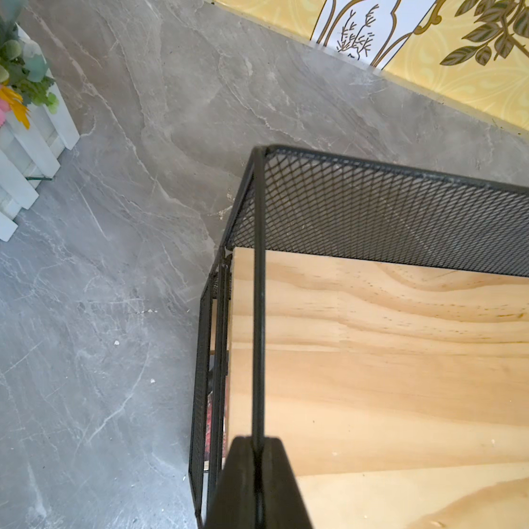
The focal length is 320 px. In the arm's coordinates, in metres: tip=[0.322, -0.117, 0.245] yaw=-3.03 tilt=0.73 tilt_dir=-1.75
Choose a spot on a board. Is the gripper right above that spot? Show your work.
Board: at (443, 407)
Spot straight below the gripper: (216, 412)
Error right in the image ≈ 0.136 m
Error up in the image ≈ -0.003 m
Image right, in the arm's axes = (cos(yaw), sin(yaw)) = (cos(-3.03), sin(-3.03)) = (-0.994, -0.111)
Image up, in the arm's axes = (-sin(yaw), cos(yaw)) = (0.111, -0.994)
Move = error right × image right + error up × image up = 0.136 × (-0.994, -0.111) + (-0.003) × (0.111, -0.994) = (-0.136, -0.012) m
Goal = tip + move = (0.322, -0.117) + (-0.136, -0.012) = (0.186, -0.129) m
Length of the move = √((-0.136)² + (-0.012)²) = 0.137 m
Lined up (within 0.02 m)? 0.137 ≥ 0.02, so no
